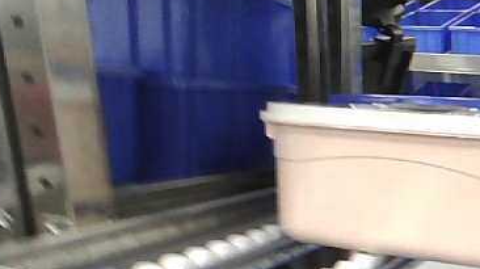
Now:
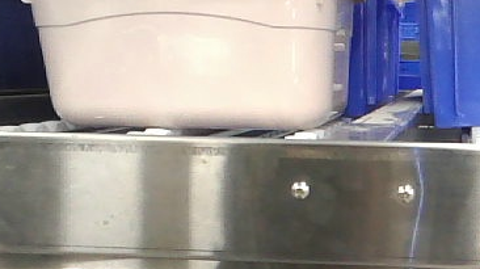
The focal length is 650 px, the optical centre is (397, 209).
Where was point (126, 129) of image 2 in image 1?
[337, 254]
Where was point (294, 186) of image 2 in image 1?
out of view
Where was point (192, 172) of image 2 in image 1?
out of view
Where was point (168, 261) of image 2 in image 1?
out of view
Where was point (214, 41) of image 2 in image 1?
[424, 186]
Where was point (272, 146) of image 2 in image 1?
out of view
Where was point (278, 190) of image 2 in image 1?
out of view
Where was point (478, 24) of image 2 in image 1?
out of view
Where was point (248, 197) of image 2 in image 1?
out of view
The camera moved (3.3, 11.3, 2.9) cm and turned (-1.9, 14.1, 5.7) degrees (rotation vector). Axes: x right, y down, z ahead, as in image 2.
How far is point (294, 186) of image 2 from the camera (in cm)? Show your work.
Same point in image 1: out of view, so can't triangulate
Estimated depth ≈ 35.4 cm
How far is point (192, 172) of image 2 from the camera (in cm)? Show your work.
Same point in image 1: out of view, so can't triangulate
Estimated depth ≈ 35.7 cm
